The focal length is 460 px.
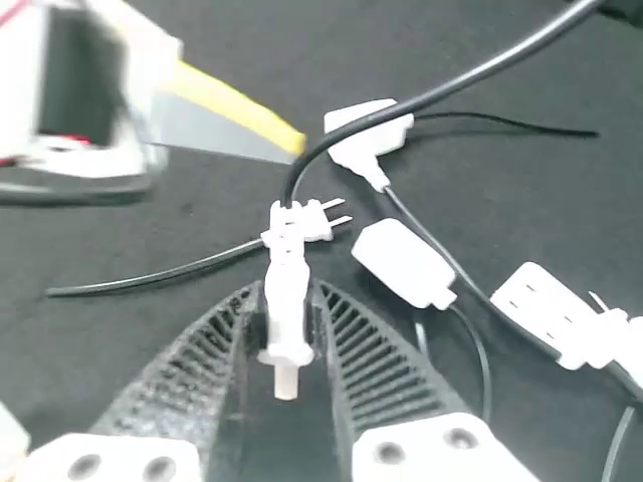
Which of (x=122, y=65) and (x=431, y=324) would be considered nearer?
(x=122, y=65)

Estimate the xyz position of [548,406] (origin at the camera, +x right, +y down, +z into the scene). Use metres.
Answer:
(0.113, 0.084, 0.224)

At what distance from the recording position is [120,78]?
4.87 inches

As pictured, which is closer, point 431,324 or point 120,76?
point 120,76

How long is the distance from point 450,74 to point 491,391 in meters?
0.23

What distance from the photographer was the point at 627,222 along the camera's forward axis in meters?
0.28

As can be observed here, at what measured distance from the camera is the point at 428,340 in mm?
242

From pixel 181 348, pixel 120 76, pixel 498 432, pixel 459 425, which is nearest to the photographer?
pixel 459 425

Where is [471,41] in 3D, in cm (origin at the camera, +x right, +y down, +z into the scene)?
(12.4, -15.3, 36.5)

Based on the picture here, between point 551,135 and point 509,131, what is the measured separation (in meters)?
0.03

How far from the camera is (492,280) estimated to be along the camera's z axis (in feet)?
0.85

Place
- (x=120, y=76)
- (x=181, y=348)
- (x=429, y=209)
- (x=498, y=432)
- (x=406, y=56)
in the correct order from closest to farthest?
(x=181, y=348) < (x=120, y=76) < (x=498, y=432) < (x=429, y=209) < (x=406, y=56)

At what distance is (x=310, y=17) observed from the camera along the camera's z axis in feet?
1.27

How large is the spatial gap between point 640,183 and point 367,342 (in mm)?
277

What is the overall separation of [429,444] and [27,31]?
0.394 feet

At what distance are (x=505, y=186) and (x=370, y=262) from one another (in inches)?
4.44

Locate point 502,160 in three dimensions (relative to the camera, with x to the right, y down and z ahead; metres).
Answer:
(0.124, -0.049, 0.303)

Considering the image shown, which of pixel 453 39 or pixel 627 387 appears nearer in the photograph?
pixel 627 387

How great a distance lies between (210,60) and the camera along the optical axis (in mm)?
362

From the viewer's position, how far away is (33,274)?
27.0 cm

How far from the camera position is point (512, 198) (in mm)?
287

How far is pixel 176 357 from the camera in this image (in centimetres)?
9.9

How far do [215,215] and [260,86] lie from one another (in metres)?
0.12
